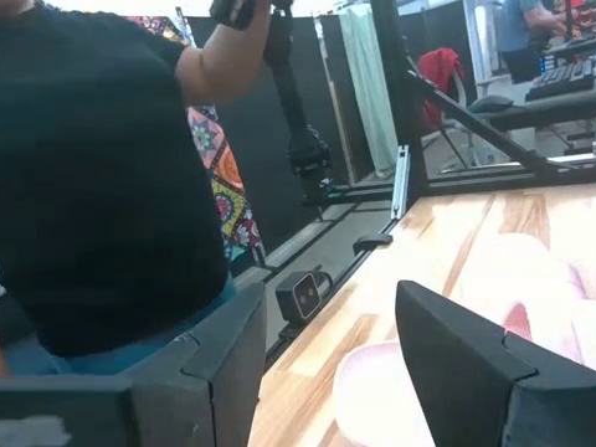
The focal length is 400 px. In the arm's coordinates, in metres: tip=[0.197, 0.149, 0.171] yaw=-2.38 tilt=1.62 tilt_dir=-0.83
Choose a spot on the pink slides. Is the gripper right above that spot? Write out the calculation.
Pink slides: at (540, 297)
Going straight down, the gripper lands: below the picture
Gap right in the picture ≈ 0.130 m
Gap up in the picture ≈ 0.136 m
Picture right, in the arm's axes = (cos(yaw), sin(yaw)) = (cos(-2.38), sin(-2.38)) = (-0.724, -0.690)
Picture up, in the arm's axes = (-sin(yaw), cos(yaw)) = (0.690, -0.724)
Move = gap right × picture right + gap up × picture up = 0.130 × (-0.724, -0.690) + 0.136 × (0.690, -0.724) = (0.000, -0.188) m
Target = tip + move = (0.197, 0.149) + (0.000, -0.188) = (0.197, -0.039) m
Length of the move = √(0.000² + (-0.188)²) = 0.188 m
Lined up (within 0.02 m)? 0.188 ≥ 0.02, so no
